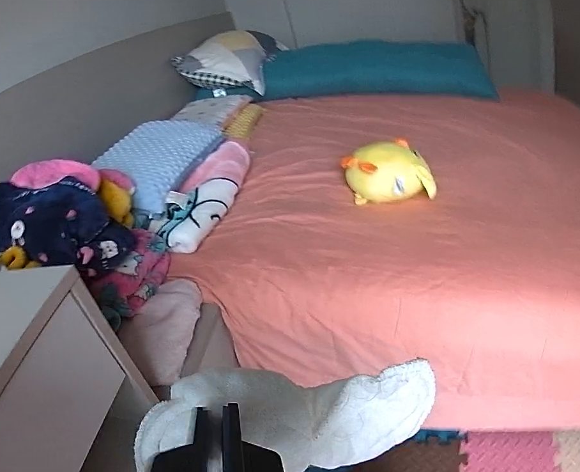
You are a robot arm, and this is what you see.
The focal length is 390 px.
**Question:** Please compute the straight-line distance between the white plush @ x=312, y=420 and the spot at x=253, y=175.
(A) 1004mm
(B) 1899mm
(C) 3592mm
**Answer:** (A) 1004mm

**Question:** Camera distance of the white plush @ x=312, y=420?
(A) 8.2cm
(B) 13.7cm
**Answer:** (B) 13.7cm

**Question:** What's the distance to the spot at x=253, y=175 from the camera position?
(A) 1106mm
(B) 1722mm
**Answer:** (A) 1106mm

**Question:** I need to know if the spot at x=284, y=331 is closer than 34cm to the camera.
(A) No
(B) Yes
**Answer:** (A) No

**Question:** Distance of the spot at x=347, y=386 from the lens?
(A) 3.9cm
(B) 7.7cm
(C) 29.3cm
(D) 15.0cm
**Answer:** (D) 15.0cm

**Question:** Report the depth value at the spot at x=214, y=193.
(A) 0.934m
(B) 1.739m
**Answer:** (A) 0.934m

